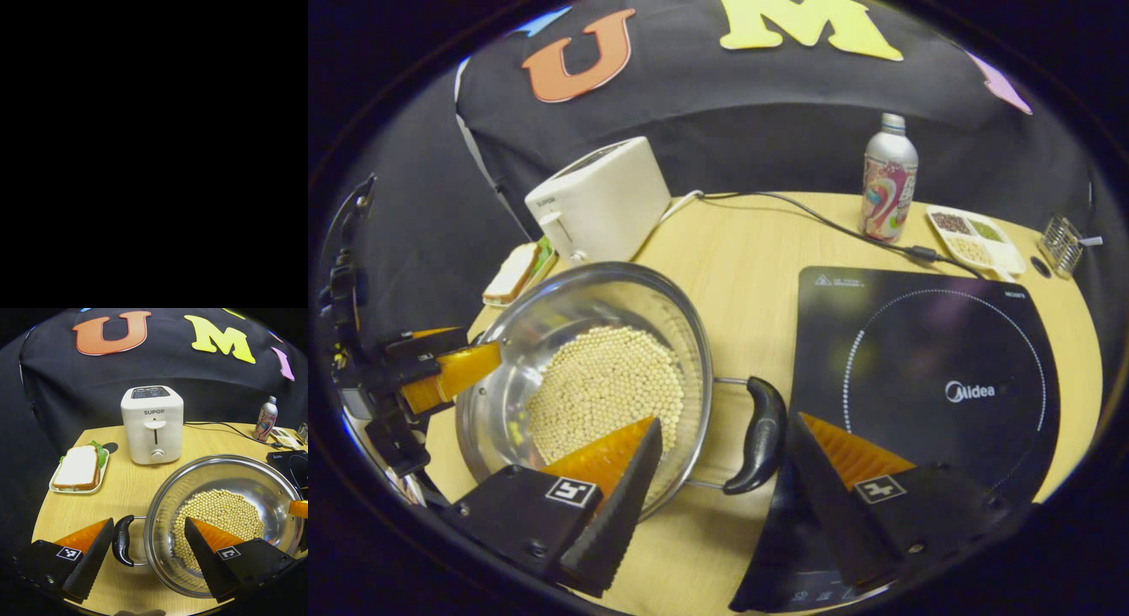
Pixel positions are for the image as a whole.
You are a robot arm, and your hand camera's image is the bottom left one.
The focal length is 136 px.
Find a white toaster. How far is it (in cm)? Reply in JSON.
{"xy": [153, 423], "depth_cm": 22.2}
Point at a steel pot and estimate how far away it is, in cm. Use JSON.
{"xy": [266, 485], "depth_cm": 17.7}
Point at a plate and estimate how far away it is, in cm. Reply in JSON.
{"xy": [102, 474], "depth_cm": 27.6}
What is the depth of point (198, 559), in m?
0.09
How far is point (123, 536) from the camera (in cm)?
13.4
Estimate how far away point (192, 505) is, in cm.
21.2
